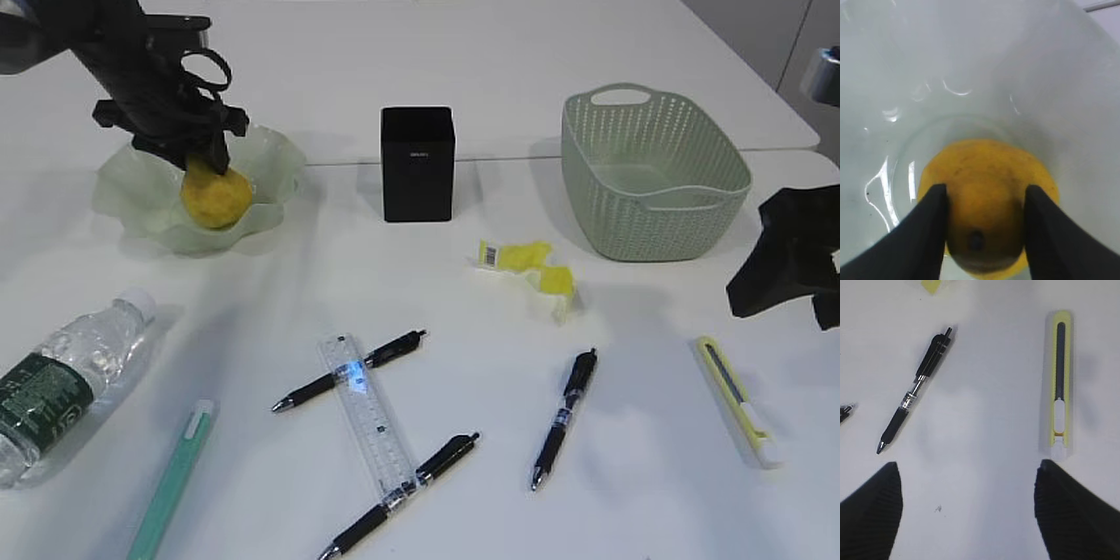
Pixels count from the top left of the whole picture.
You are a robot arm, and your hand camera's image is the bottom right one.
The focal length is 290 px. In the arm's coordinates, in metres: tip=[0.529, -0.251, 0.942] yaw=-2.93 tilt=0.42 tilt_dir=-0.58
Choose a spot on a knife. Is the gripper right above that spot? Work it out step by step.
Knife: at (1060, 385)
Going straight down, the gripper lands at: (1011, 415)
Error right in the image: about 0.042 m
Error up in the image: about 0.029 m
Image right, in the arm's axes = (cos(yaw), sin(yaw)) = (cos(-2.93), sin(-2.93)) = (-0.978, -0.210)
Image up, in the arm's axes = (-sin(yaw), cos(yaw)) = (0.210, -0.978)
Move = error right * image right + error up * image up = 0.042 * (-0.978, -0.210) + 0.029 * (0.210, -0.978) = (-0.035, -0.037) m
Target = tip + move = (0.529, -0.251) + (-0.035, -0.037) = (0.494, -0.288) m
Distance to move = sqrt((-0.035)^2 + (-0.037)^2) = 0.051 m
Lined up (within 0.02 m)? 0.051 >= 0.02, so no
